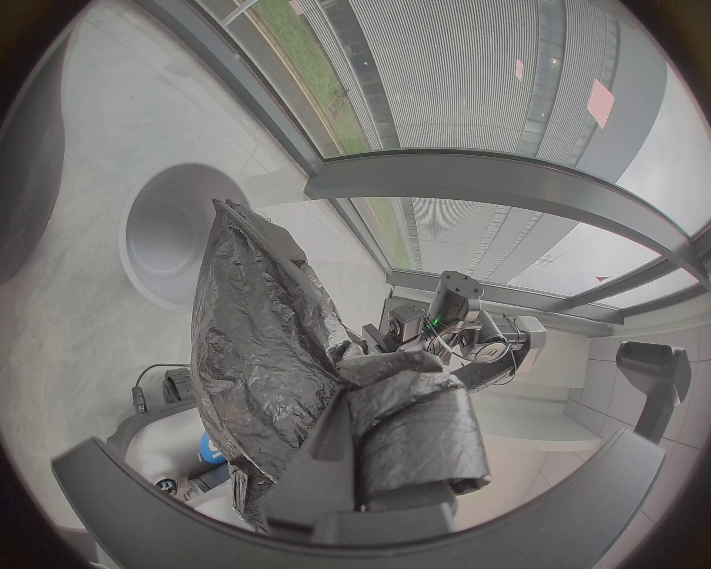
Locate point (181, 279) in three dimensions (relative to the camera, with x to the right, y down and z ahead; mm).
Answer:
(-439, -14, 381)

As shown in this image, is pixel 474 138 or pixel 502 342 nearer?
pixel 502 342

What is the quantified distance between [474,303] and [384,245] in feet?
4.23

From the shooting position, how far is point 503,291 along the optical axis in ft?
4.82

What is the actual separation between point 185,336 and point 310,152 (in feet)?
2.46

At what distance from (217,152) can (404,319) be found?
61.1 centimetres

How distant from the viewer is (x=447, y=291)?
23.4 centimetres

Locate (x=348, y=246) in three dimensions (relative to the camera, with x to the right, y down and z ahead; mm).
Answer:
(-43, -238, 1161)

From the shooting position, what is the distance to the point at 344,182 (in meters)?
0.62

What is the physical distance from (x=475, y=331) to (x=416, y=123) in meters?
0.59

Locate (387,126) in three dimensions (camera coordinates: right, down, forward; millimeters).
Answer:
(102, -504, 502)

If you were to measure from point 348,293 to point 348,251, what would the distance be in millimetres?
278

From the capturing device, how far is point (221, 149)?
39.2 cm

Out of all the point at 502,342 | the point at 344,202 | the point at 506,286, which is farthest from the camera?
the point at 506,286

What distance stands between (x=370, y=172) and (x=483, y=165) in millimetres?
363

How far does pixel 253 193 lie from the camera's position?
1.760 feet

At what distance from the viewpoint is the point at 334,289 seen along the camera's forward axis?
1.12 metres

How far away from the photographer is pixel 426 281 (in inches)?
71.85

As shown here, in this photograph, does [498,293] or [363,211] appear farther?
[498,293]

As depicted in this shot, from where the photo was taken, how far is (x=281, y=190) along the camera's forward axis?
63.4cm

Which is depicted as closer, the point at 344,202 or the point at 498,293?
the point at 344,202

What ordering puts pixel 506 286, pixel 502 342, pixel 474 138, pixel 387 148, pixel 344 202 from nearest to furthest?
pixel 502 342, pixel 474 138, pixel 387 148, pixel 344 202, pixel 506 286

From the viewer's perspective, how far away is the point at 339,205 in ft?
2.93
